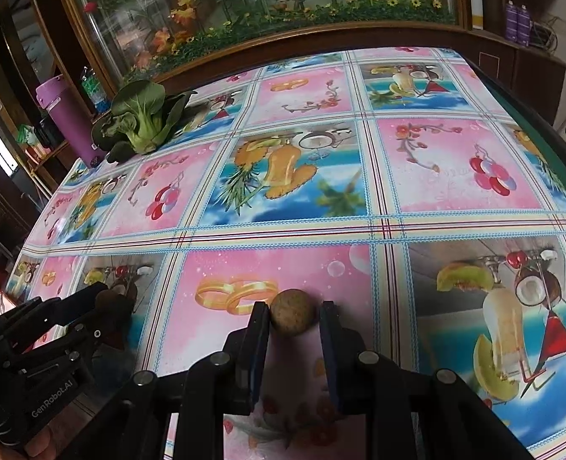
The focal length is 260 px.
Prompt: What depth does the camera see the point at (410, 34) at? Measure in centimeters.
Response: 71.9 cm

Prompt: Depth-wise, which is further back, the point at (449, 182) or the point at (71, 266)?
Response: the point at (71, 266)

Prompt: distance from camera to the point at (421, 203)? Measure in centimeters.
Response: 14.7 cm

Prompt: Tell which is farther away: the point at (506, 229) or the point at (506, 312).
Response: the point at (506, 229)

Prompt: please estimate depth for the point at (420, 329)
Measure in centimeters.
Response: 10.3 cm

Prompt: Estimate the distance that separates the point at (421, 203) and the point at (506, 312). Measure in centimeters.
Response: 8.6 cm

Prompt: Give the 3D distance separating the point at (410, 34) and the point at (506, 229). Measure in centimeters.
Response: 105.7 cm

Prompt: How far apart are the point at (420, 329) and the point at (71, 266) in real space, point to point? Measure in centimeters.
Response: 31.8 cm

